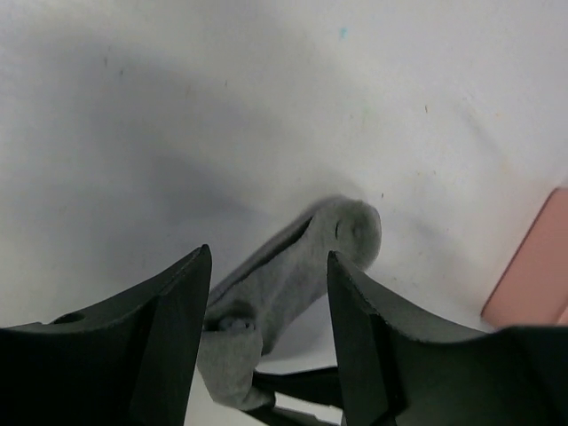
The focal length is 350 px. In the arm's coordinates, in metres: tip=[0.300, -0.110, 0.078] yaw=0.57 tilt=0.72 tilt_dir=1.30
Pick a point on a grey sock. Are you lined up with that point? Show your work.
Grey sock: at (257, 302)
Where the gripper would land if lowered vertically: (206, 202)
Gap right in the image ≈ 0.031 m
Gap up in the image ≈ -0.085 m
Image right, in the arm's axes = (cos(yaw), sin(yaw)) = (cos(0.57), sin(0.57)) = (0.842, 0.540)
Image up, in the arm's axes = (-sin(yaw), cos(yaw)) = (-0.540, 0.842)
Move = gap right × image right + gap up × image up = 0.031 × (0.842, 0.540) + (-0.085) × (-0.540, 0.842) = (0.072, -0.055) m
Goal = tip + move = (0.300, -0.110) + (0.072, -0.055) = (0.372, -0.165) m
Distance to move = √(0.072² + (-0.055)²) = 0.091 m
Lined up (within 0.02 m)? 0.091 ≥ 0.02, so no
